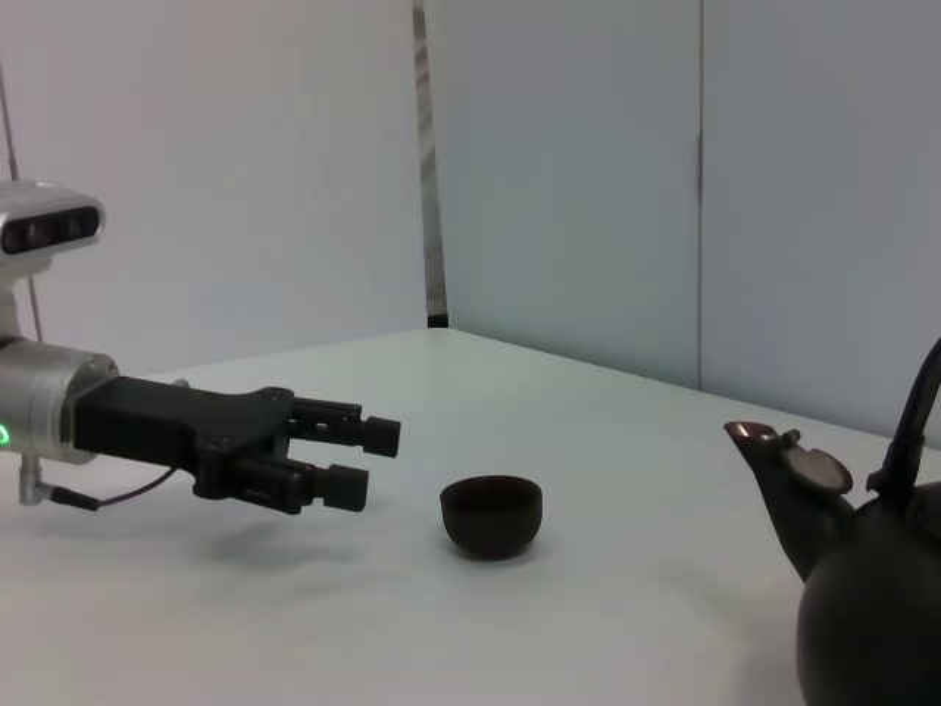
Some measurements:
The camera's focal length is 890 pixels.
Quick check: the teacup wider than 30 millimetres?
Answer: Yep
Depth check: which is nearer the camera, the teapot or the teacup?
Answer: The teapot
